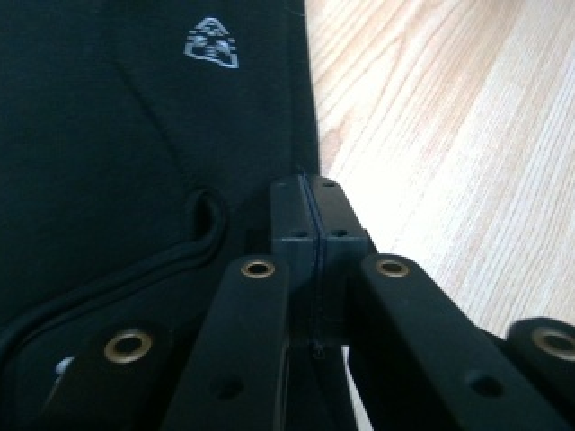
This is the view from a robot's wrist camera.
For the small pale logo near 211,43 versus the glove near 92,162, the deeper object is the small pale logo.
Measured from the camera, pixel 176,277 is 3.9 inches away.
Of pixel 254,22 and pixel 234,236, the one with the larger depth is pixel 254,22.
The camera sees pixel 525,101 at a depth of 6.6 inches.
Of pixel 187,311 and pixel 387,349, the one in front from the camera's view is pixel 387,349.
